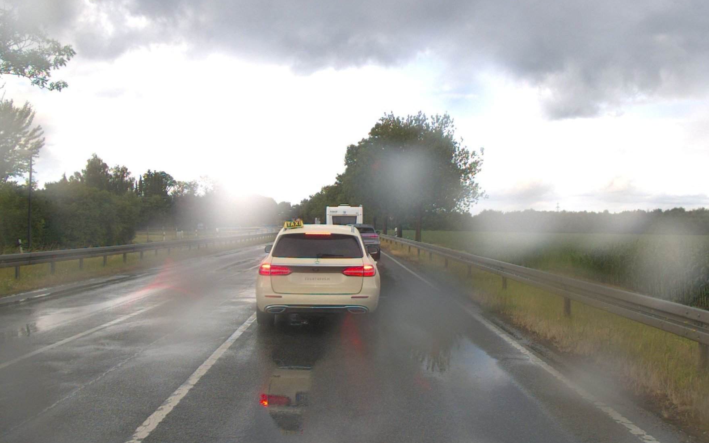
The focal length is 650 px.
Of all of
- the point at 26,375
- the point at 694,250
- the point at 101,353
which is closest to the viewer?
the point at 26,375

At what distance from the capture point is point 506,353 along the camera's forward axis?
25.8ft

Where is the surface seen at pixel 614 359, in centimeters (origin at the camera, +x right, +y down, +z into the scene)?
(283, 143, 705)

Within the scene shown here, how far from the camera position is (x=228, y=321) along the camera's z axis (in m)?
10.3

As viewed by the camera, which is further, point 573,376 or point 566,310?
point 566,310

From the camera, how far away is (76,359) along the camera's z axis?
7.38 m

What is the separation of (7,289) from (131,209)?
44891 millimetres

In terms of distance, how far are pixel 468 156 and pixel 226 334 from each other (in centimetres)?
5066

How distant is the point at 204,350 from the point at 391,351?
2372 mm

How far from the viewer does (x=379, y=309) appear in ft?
30.0

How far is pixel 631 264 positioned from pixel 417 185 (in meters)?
33.4

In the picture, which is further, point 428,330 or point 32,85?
point 32,85

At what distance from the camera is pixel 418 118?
57.8m

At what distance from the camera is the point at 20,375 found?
258 inches

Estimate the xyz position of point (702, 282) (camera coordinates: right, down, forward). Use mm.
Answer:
(10806, 1798, 20030)

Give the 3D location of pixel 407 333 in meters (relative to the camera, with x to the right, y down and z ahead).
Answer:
(0.73, 1.46, 8.92)

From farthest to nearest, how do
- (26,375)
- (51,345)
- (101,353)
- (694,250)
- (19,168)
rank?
(19,168) → (694,250) → (51,345) → (101,353) → (26,375)

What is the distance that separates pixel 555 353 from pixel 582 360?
568 millimetres

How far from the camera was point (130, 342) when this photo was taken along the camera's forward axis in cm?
848

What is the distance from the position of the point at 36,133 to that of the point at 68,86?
129 feet

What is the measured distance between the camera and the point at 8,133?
2134 inches

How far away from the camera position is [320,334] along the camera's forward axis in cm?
1045

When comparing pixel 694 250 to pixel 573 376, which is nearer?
pixel 573 376
